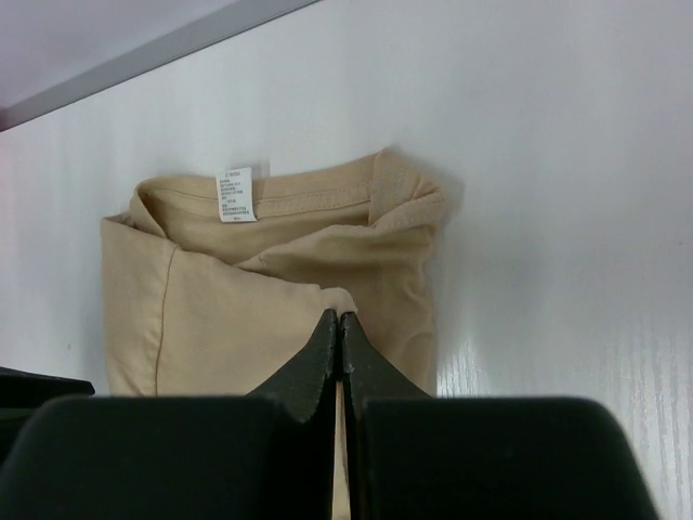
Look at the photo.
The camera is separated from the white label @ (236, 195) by 25.5 cm.
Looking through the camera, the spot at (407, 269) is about 20.3 cm away.
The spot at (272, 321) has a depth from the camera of 22.9 cm.
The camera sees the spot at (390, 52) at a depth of 22.6 cm.
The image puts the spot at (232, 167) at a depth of 27.5 cm.
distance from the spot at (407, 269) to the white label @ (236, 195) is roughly 11.7 cm
